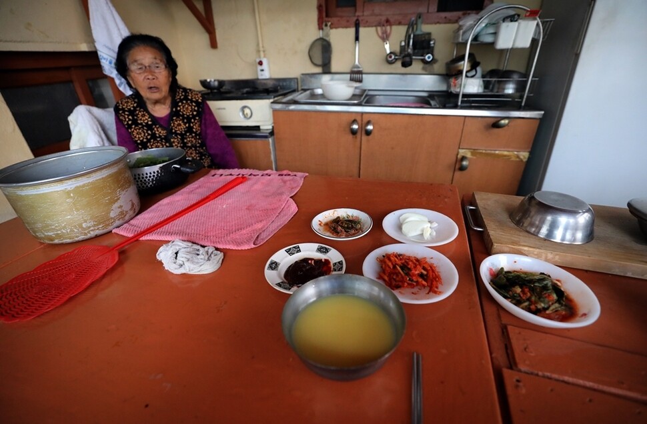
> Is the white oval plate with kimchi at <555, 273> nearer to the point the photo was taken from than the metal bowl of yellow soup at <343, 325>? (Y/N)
N
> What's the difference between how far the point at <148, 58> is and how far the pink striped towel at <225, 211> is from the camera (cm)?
39.7 centimeters
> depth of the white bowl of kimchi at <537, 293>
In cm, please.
54.3 centimeters
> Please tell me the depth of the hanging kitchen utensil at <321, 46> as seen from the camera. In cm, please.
181.9 centimeters
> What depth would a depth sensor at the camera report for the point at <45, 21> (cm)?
124.5 centimeters
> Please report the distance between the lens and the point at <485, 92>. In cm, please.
141.2 centimeters
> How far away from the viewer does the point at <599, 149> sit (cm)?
122.1 centimeters
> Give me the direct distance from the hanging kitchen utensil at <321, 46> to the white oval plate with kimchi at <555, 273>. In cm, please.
163.7 centimeters
